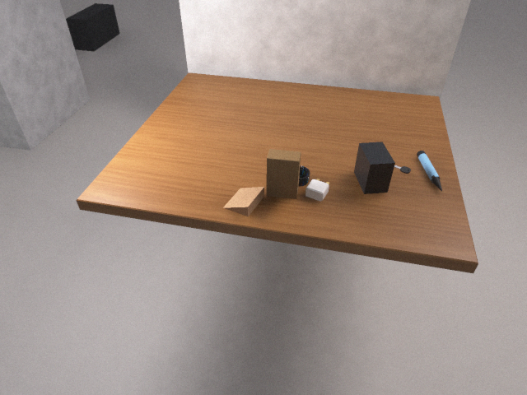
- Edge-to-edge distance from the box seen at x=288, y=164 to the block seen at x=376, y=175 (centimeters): 13cm
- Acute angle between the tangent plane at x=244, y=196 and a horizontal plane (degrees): 24°
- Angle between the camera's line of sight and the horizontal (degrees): 41°
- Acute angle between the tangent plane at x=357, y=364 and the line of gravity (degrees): 90°
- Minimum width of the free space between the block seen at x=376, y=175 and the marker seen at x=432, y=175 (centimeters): 10cm
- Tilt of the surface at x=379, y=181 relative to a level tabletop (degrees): 90°
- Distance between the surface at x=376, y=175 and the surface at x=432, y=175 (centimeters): 14cm
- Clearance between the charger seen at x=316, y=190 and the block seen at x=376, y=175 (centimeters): 7cm
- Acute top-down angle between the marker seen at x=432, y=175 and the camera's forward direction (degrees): 1°
